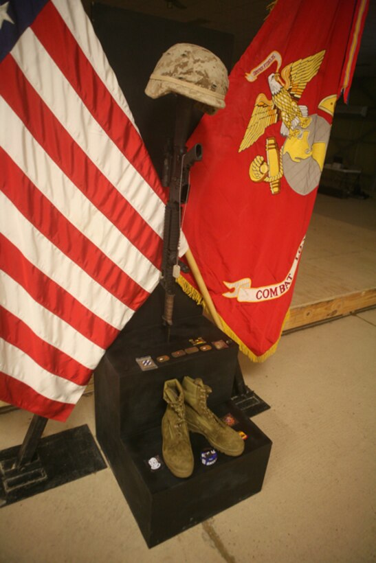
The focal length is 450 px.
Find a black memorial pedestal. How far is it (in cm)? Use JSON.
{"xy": [146, 410], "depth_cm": 159.7}
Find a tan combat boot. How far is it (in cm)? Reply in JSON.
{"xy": [176, 432], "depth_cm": 149.1}
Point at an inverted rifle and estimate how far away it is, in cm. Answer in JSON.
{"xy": [176, 200], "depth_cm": 154.5}
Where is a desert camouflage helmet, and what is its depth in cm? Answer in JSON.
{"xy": [190, 76], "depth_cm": 130.5}
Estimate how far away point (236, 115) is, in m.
1.65
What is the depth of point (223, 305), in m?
1.86
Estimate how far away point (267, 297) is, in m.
1.88
